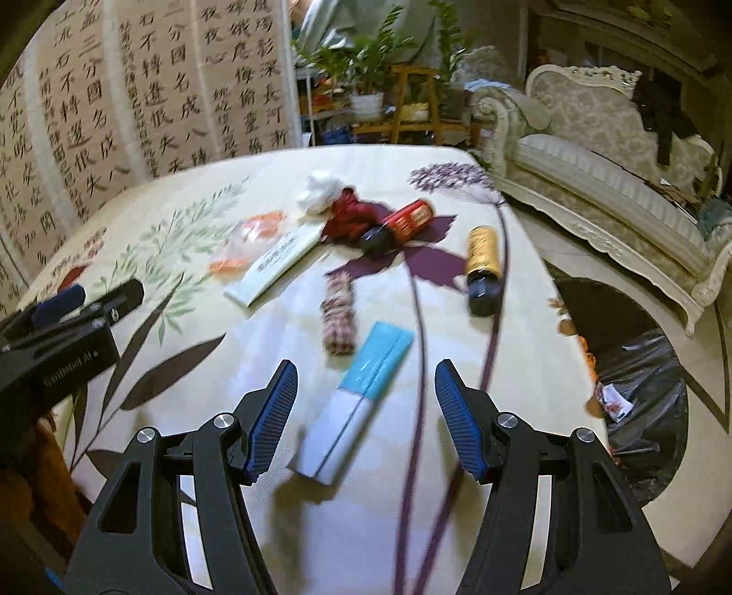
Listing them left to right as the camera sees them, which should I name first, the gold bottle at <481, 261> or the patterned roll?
The patterned roll.
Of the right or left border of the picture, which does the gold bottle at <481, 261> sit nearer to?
Right.
